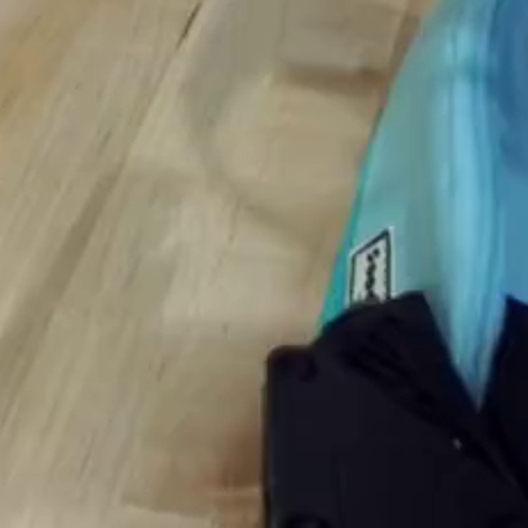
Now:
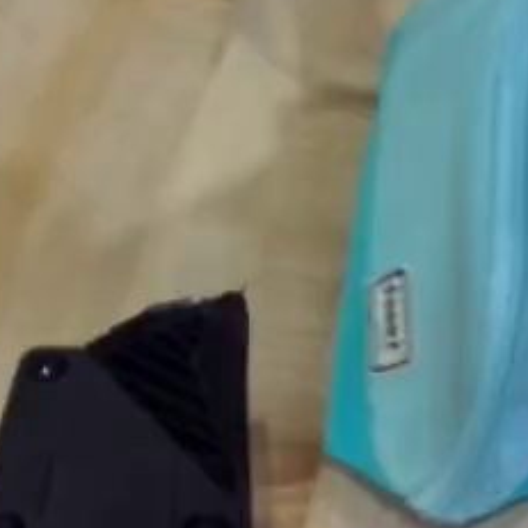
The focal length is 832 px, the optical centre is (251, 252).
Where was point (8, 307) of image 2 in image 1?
out of view
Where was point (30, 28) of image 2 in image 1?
out of view
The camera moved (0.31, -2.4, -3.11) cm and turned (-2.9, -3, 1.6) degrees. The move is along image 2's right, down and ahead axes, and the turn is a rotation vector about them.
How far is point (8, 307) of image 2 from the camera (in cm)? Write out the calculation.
Same point in image 1: out of view, so can't triangulate
Depth ≈ 34.0 cm
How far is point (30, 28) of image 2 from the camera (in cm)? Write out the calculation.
Same point in image 1: out of view, so can't triangulate
Depth ≈ 41.8 cm
